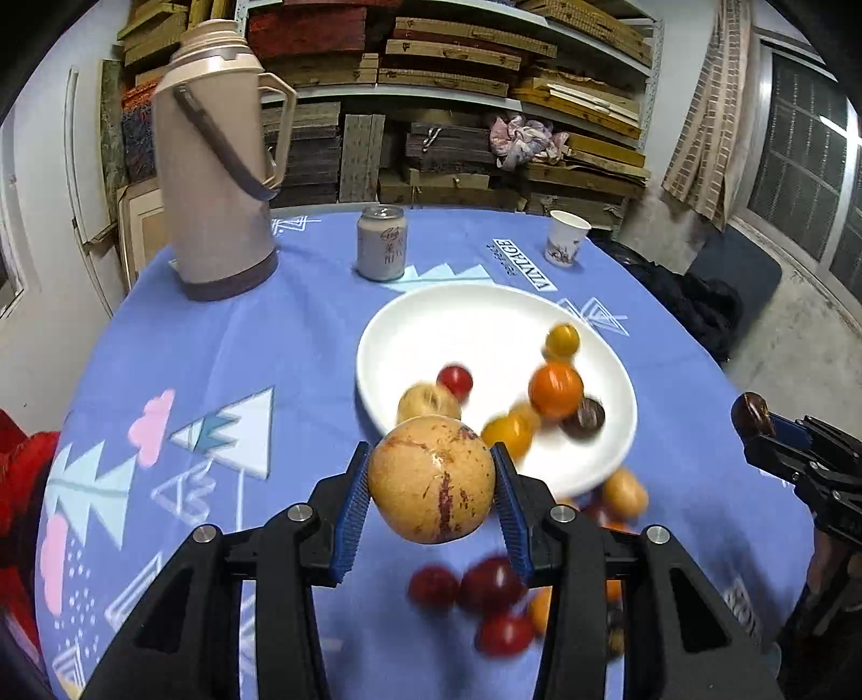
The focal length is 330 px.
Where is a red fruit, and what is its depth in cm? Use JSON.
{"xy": [504, 635], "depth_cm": 13.6}
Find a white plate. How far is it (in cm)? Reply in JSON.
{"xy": [492, 329], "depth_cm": 35.9}
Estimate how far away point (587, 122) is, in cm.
110.2
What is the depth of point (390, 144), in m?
1.308
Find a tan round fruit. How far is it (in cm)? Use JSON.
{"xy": [432, 467], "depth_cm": 9.2}
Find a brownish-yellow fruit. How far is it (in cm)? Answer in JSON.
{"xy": [624, 492], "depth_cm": 20.2}
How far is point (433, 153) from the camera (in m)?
1.163
